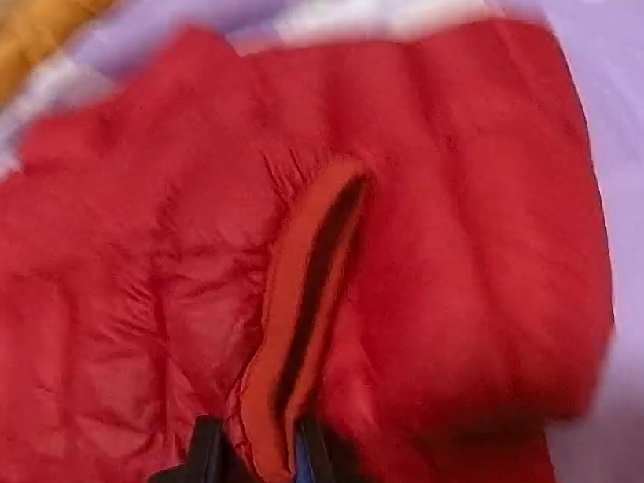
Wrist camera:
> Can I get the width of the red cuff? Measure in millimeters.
It measures about 20 mm.
